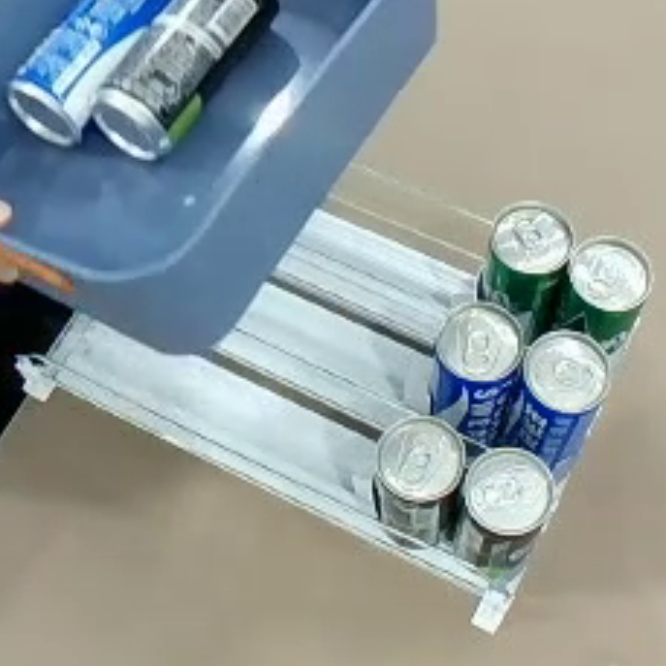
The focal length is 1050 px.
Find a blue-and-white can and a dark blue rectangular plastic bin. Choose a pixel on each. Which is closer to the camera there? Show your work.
Blue-and-white can: at (568, 367), depth ≈ 58.6 cm
Dark blue rectangular plastic bin: at (193, 260), depth ≈ 45.8 cm
Comparison: 45.8 < 58.6
Answer: dark blue rectangular plastic bin
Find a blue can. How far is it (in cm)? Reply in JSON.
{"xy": [68, 65], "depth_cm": 53.0}
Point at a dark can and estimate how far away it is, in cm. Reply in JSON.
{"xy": [146, 109], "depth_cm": 52.0}
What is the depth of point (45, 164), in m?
0.57
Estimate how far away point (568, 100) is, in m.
0.83
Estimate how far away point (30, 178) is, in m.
0.57
